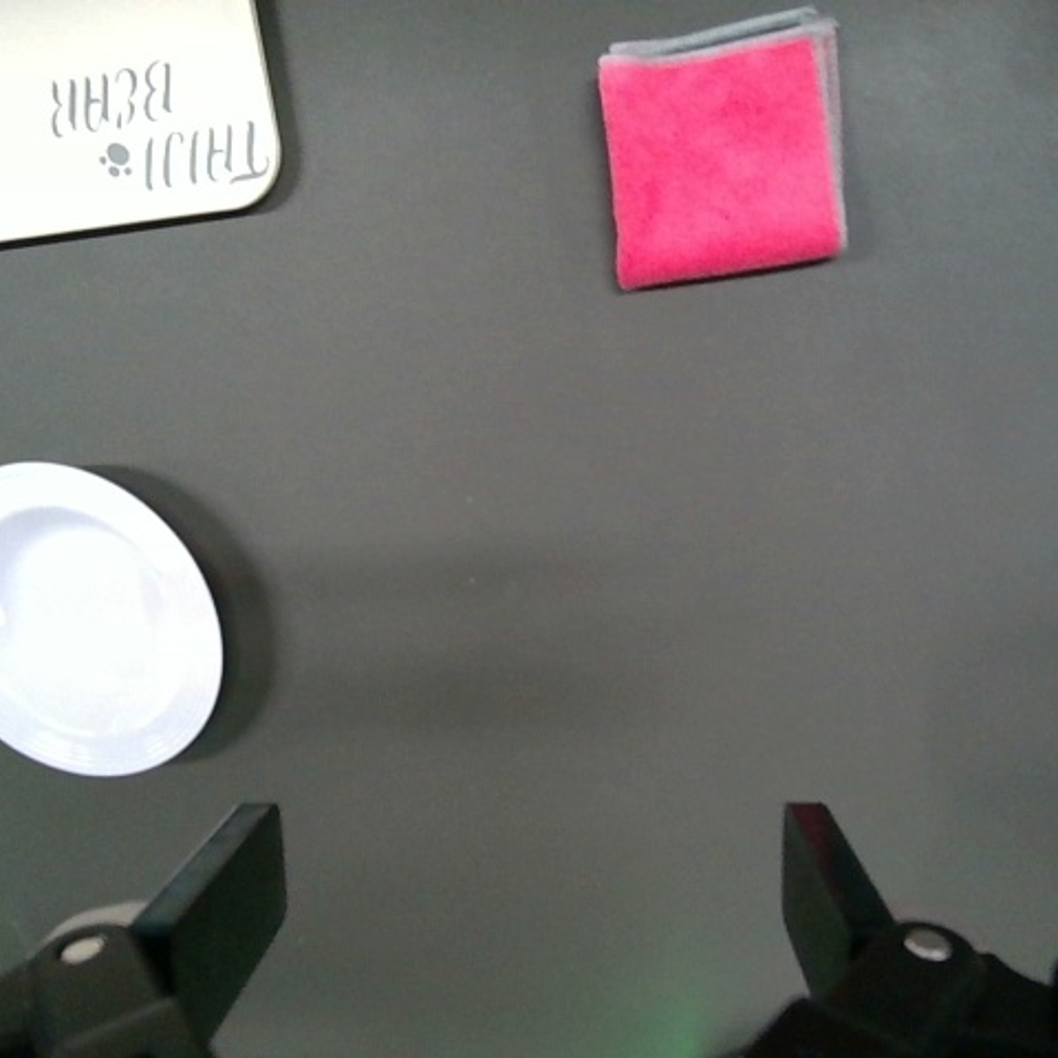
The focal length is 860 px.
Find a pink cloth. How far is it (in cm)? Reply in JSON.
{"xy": [721, 115], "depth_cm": 43.8}
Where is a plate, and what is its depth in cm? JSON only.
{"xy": [69, 618], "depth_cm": 58.5}
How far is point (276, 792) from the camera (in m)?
0.611
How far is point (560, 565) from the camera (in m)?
0.531
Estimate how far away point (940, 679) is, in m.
0.515
